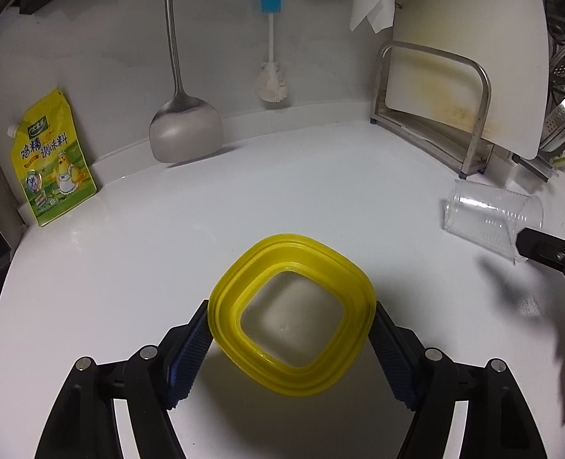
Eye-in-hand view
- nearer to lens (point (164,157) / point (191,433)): point (191,433)
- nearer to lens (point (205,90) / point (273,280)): point (273,280)
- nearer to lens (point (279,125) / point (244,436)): point (244,436)
